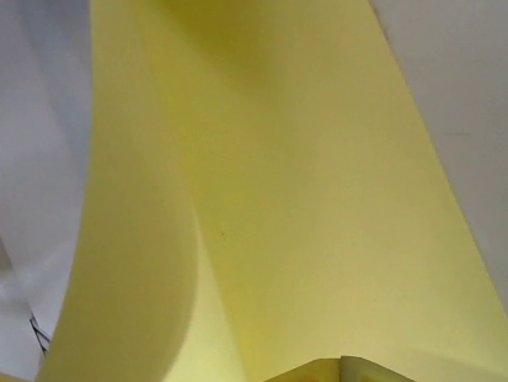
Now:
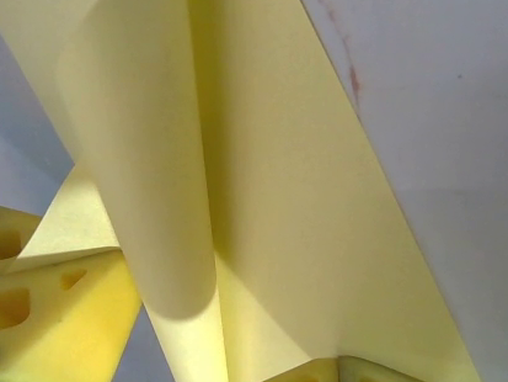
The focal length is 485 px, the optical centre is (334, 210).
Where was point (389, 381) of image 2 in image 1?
on the gripper
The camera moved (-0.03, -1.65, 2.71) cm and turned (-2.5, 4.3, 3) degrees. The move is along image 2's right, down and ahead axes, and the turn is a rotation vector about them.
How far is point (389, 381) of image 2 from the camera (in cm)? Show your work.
In image 1: it moves with the camera, so can't triangulate
Depth: about 8.0 cm
